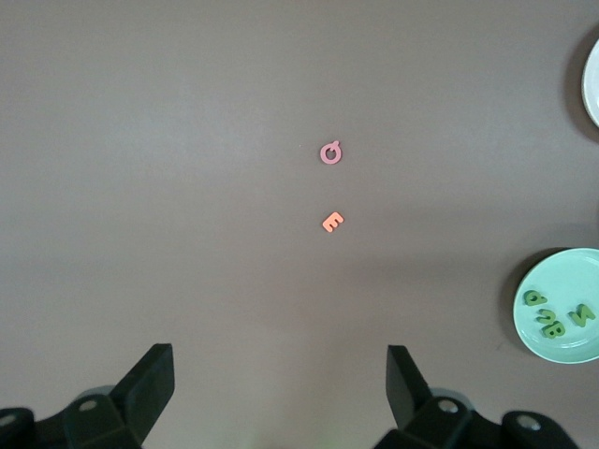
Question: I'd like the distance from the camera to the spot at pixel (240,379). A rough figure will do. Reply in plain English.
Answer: The camera depth at the spot at pixel (240,379) is 66 cm.

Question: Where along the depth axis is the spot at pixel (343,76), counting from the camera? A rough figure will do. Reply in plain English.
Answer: Looking through the camera, the spot at pixel (343,76) is about 57 cm away.

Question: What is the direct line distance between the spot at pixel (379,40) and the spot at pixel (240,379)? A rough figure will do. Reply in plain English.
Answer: Straight-line distance, the spot at pixel (379,40) to the spot at pixel (240,379): 62 cm.

